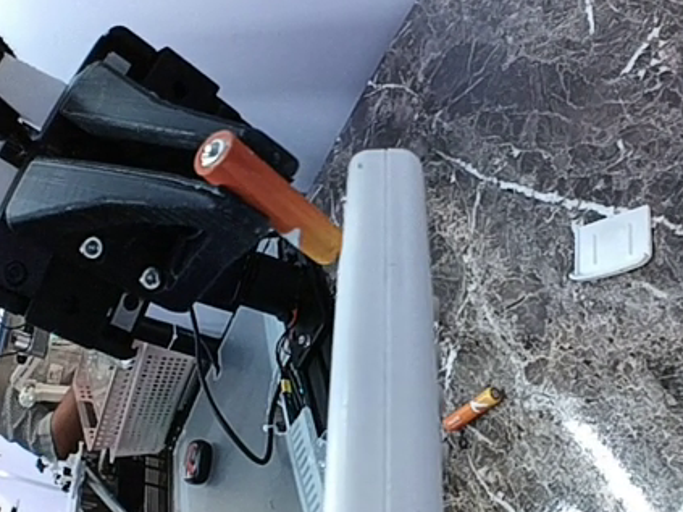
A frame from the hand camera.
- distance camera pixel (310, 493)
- About 454 mm.
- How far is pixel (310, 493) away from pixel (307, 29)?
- About 547 mm.
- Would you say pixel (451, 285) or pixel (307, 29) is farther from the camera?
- Pixel (307, 29).
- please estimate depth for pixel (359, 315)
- About 88 mm.
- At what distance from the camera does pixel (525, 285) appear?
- About 318 mm.
